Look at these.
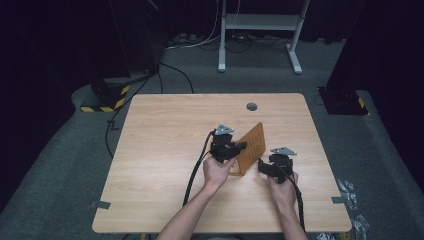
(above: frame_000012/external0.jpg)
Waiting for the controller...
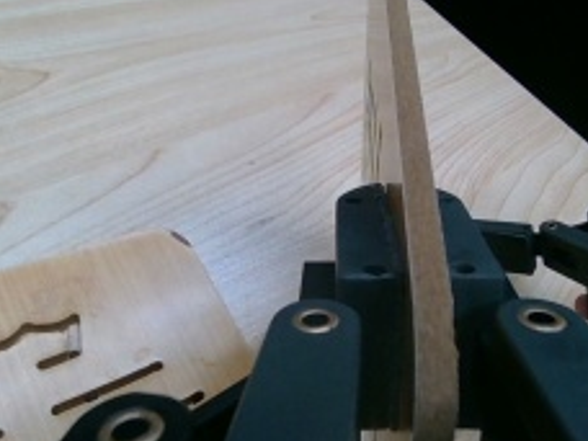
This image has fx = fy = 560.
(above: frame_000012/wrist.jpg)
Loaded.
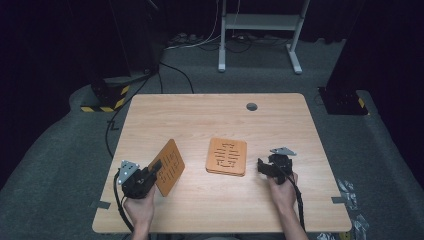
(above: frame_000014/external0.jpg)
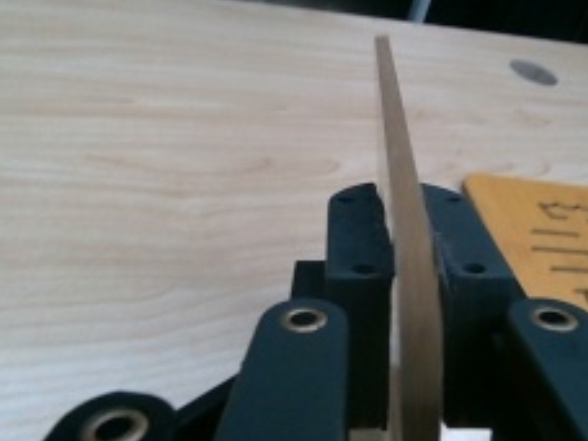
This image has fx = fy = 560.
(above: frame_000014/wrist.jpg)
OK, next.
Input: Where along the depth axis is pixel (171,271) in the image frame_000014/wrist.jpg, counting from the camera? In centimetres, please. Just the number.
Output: 25.2
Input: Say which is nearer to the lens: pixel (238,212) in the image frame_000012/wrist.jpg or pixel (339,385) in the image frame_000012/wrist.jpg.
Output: pixel (339,385) in the image frame_000012/wrist.jpg
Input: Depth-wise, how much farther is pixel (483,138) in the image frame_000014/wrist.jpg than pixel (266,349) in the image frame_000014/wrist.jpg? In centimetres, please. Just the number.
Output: 33.4
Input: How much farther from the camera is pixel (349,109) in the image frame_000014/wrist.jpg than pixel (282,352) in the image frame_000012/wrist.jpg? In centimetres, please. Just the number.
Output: 32.4
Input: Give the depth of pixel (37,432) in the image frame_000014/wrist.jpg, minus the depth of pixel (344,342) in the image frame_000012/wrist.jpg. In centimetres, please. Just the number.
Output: 12.2
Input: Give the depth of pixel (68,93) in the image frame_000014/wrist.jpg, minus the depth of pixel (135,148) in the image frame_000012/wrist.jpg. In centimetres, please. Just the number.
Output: 8.6
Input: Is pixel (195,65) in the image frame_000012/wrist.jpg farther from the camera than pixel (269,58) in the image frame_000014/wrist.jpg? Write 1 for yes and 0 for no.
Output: 0
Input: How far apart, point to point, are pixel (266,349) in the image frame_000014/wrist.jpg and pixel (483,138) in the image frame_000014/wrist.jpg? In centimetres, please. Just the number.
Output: 37.1
